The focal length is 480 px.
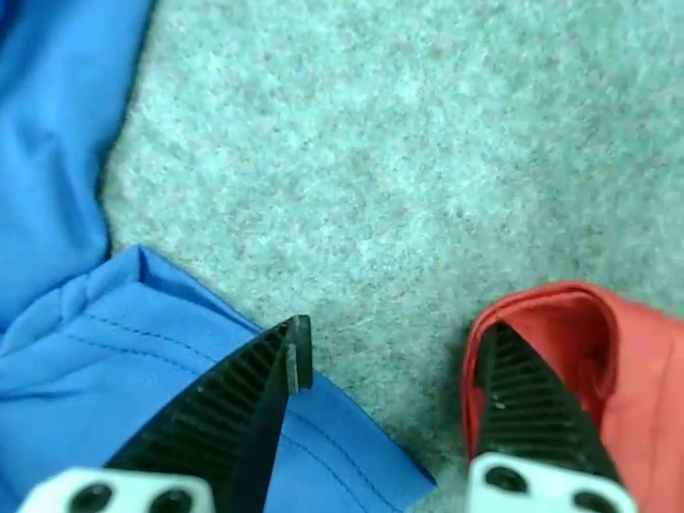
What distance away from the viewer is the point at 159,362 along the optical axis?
0.12m

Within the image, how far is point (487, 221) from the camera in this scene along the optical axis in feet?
0.43

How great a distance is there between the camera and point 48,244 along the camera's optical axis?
0.11 meters

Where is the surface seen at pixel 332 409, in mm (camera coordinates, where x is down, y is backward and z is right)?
(44, -133, 1)

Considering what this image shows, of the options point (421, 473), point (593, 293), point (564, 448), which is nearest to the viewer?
point (564, 448)

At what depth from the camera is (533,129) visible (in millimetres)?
127

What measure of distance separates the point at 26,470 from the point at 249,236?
0.258 ft

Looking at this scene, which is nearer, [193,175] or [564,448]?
[564,448]

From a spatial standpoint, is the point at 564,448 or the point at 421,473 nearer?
the point at 564,448

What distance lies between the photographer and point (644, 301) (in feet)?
0.45

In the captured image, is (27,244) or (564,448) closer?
(564,448)

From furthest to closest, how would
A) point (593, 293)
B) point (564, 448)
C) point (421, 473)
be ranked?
1. point (421, 473)
2. point (593, 293)
3. point (564, 448)

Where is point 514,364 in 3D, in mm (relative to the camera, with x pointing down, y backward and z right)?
(25, -106, 40)

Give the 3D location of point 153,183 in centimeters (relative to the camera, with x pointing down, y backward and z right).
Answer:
(-1.7, -12.4, -4.5)

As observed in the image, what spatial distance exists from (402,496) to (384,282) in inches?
2.32

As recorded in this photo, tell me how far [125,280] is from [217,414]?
0.147 ft

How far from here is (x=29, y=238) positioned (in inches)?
4.44

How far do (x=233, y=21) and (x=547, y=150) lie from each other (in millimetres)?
87

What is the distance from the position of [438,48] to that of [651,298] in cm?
9.1

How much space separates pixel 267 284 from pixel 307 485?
56 millimetres

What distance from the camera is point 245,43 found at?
4.71 inches

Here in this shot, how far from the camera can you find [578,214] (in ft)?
0.43

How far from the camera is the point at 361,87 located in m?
0.12
